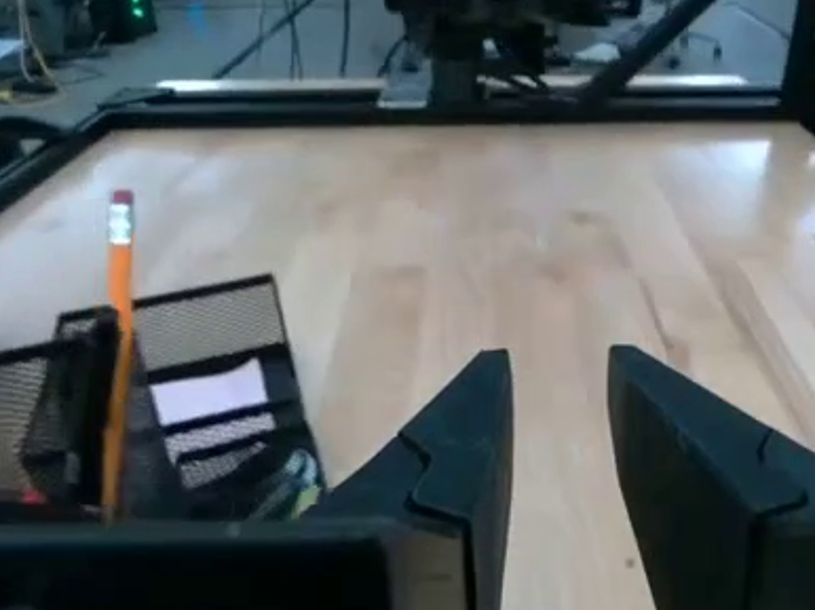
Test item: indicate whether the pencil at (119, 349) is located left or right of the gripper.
left

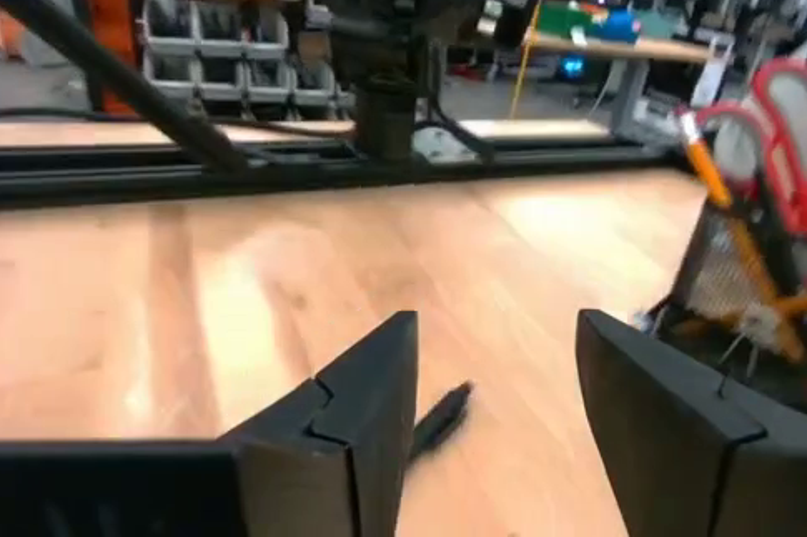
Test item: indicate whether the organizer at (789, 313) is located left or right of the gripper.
right

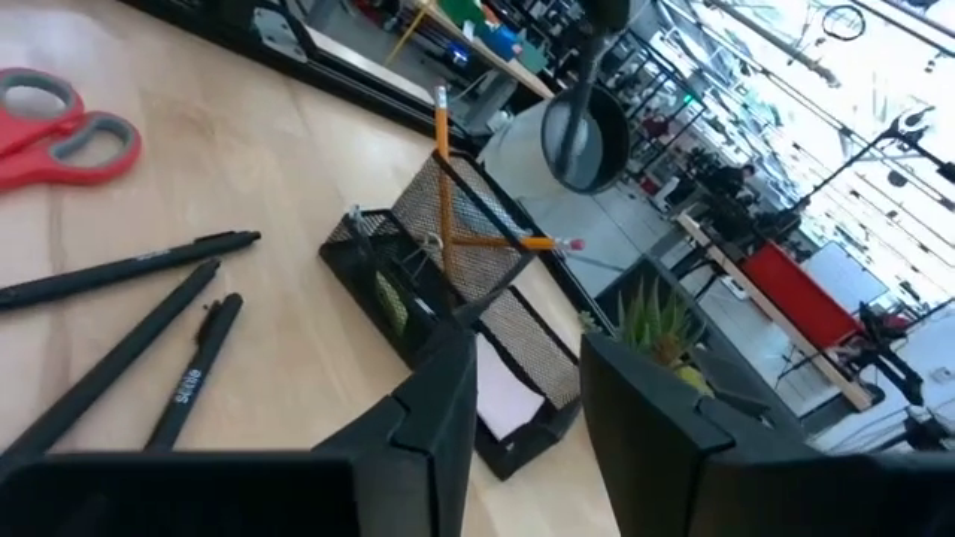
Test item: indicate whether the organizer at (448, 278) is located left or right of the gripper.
left

